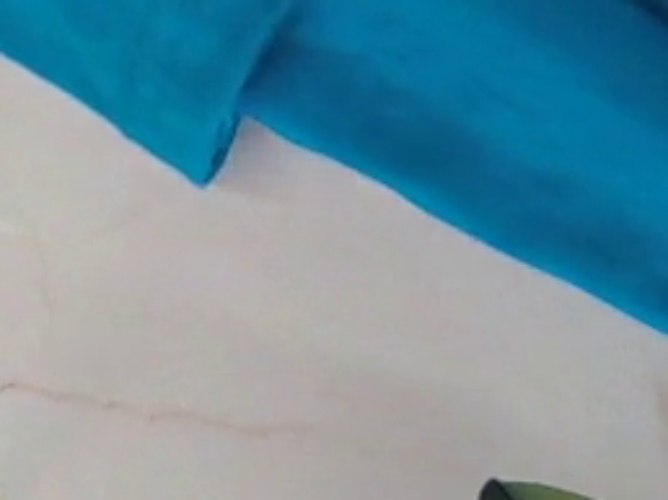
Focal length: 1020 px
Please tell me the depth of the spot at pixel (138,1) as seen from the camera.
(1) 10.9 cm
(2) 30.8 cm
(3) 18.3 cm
3
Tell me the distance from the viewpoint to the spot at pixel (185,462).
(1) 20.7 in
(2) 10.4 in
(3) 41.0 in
2
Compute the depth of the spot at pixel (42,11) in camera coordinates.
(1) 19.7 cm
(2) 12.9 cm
1
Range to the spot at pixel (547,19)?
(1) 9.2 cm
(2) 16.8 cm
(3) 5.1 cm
2
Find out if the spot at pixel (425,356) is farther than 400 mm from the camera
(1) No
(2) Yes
1
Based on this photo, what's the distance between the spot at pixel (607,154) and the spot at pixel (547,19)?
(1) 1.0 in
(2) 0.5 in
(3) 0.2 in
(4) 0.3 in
1
